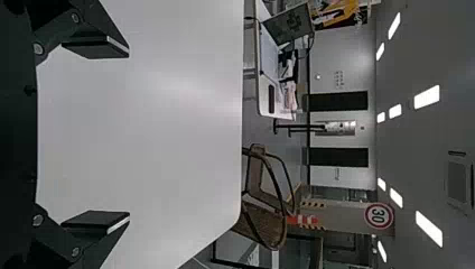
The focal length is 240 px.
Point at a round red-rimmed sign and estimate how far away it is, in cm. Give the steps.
Position in the image: (378, 212)
Endpoints: (379, 203), (379, 229)
Apparent span = 229 - 203 = 26 px
True span ≈ 44.8 cm
Distance = focal length * true span / apparent span = 240 * 44.8 / 26 = 413.5 cm
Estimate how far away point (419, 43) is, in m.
4.859
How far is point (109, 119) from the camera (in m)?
0.265
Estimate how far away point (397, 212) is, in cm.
639.3
